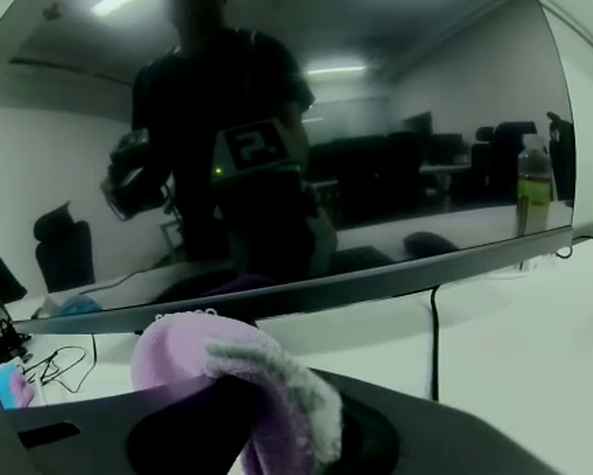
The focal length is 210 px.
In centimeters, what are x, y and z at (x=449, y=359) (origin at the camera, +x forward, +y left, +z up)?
(16.6, -16.0, -11.7)

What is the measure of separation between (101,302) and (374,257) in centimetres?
19.2

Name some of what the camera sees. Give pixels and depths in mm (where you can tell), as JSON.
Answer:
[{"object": "monitor", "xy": [375, 146], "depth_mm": 95}, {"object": "cloth", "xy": [263, 416]}]

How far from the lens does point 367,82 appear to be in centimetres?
8.6

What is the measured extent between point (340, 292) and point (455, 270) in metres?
0.078

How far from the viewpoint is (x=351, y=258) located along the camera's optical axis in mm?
111

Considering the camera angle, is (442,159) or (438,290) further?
(438,290)

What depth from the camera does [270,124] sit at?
0.295 feet

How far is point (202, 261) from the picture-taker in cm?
10.7

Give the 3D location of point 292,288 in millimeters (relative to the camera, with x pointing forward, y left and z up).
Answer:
(112, 2, -28)

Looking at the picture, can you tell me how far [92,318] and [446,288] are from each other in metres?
0.433

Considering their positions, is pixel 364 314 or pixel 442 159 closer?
pixel 442 159

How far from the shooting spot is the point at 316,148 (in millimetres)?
95

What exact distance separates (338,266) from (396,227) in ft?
0.122

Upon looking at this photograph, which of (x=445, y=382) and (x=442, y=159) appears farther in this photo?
(x=445, y=382)

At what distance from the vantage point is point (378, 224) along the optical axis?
10.7 cm

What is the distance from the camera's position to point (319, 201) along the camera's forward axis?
0.102 meters

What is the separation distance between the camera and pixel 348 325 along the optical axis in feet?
0.804
